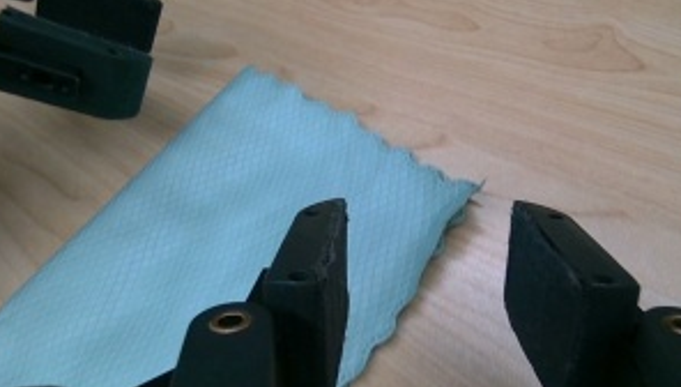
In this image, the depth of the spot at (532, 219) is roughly 8.2 centimeters.
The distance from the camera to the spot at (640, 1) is 19.4 centimeters.
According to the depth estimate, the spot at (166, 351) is 16.2 centimeters from the camera.
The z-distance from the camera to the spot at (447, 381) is 13.3 centimeters.
